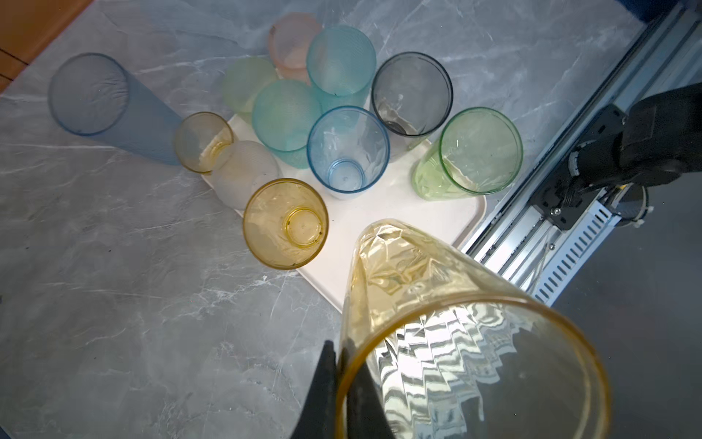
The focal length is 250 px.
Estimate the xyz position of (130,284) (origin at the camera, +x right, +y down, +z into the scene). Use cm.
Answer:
(-32.1, 9.8, 37.4)

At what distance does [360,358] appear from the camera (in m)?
0.079

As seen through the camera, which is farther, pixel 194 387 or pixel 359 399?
pixel 194 387

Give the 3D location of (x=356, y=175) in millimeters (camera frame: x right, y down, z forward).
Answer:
(22, -57, 383)

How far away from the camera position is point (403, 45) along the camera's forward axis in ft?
1.329

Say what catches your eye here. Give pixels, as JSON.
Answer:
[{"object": "faceted yellow glass", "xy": [437, 304]}]

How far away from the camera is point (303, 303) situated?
37.3 centimetres

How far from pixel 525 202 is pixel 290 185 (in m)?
0.369

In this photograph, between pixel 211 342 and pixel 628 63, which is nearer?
pixel 211 342

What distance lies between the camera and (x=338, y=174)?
38.3 centimetres

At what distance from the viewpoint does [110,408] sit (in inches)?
14.20

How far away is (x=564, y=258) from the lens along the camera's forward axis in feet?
1.239

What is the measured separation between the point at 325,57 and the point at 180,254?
0.335m

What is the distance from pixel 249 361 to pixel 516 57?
24.21 inches

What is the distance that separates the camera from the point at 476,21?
408 mm

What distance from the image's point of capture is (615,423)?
0.360m

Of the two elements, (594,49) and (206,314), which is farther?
(594,49)

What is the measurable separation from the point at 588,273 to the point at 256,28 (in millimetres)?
640
